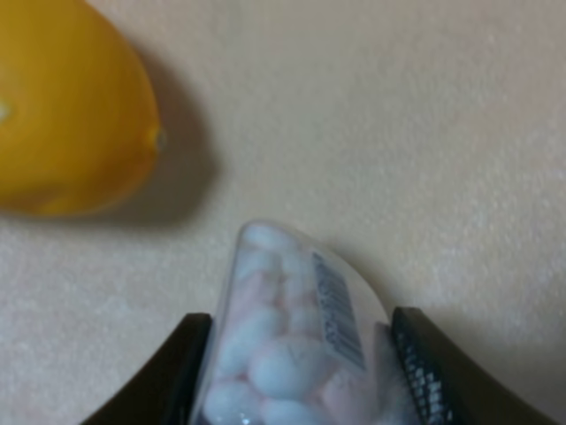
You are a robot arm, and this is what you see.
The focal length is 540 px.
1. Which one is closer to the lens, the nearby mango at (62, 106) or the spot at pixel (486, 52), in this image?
The nearby mango at (62, 106).
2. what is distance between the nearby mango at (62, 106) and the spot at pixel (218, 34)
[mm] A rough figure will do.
Approximately 53mm.
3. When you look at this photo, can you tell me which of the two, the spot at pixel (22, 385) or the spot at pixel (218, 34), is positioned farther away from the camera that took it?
The spot at pixel (22, 385).
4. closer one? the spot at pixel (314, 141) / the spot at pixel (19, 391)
The spot at pixel (314, 141).
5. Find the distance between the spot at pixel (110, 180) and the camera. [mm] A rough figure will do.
Approximately 116mm.
